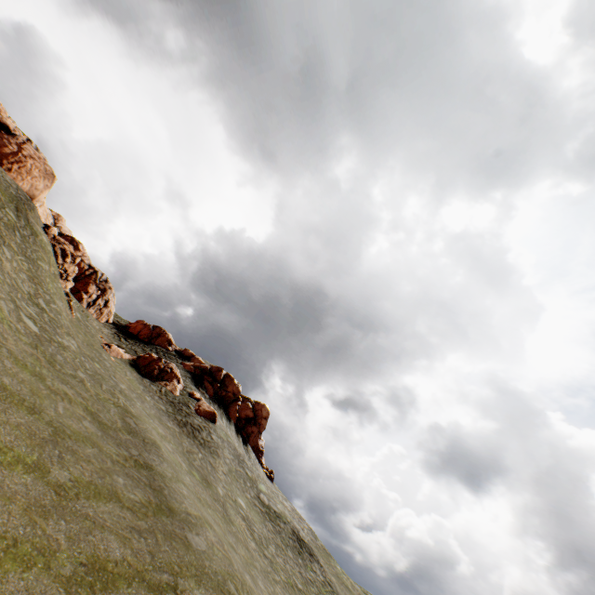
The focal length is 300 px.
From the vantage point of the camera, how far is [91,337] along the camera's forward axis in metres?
29.0

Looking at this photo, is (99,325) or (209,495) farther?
(99,325)

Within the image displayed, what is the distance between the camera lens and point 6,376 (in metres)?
11.3

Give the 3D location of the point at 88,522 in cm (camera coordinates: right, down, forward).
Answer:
(-630, 677, 898)

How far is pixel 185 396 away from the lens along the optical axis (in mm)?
34406

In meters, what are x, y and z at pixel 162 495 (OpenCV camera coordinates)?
(-6.20, 9.05, 13.62)

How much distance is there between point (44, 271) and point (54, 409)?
17.8 metres

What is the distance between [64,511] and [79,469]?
2.42m

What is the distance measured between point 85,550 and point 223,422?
3424 cm

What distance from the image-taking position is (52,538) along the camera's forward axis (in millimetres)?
7570

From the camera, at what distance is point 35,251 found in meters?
25.3

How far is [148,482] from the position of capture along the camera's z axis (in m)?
13.8

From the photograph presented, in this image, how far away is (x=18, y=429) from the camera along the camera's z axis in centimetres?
976

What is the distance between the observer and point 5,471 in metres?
8.02

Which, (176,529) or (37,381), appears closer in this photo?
(176,529)

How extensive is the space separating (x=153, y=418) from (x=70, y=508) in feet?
53.4

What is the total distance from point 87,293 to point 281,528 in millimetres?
35300

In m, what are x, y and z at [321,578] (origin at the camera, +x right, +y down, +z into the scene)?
(2.05, 24.30, 25.70)

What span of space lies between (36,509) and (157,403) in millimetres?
22362

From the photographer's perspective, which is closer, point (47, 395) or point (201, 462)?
point (47, 395)

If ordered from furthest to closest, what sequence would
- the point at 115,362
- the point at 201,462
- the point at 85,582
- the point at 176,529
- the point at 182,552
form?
the point at 115,362 → the point at 201,462 → the point at 176,529 → the point at 182,552 → the point at 85,582

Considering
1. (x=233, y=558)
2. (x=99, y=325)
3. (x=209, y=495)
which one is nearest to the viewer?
(x=233, y=558)

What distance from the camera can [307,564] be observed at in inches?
1019
